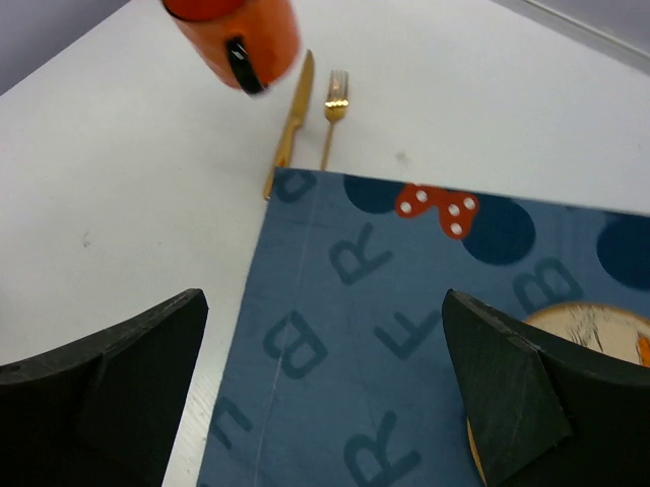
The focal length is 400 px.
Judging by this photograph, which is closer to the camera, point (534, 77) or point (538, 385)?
point (538, 385)

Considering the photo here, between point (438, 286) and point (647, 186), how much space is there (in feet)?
0.765

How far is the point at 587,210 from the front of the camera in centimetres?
38.4

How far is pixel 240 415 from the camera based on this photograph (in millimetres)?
346

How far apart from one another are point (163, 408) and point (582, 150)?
457 mm

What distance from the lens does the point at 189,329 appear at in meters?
0.132

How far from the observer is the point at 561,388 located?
2.86 inches

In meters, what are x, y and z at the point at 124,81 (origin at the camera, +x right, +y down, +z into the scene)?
(-0.258, -0.210, 0.518)

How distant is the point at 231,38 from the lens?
279 millimetres

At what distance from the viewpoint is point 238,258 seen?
0.405m

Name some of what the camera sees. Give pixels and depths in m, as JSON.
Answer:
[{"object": "cream plate", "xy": [599, 325], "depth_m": 0.330}, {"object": "red dotted bow", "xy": [456, 215], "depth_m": 0.397}]

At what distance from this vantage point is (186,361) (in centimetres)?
12.9

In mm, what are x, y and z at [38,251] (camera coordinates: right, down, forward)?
(-311, 10, 434)

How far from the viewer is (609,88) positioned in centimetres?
43.6

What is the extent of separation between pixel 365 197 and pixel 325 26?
25.9 centimetres

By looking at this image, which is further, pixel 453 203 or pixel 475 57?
pixel 475 57

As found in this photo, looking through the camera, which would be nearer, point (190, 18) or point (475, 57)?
point (190, 18)

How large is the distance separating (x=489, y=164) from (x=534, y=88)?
11.7 centimetres
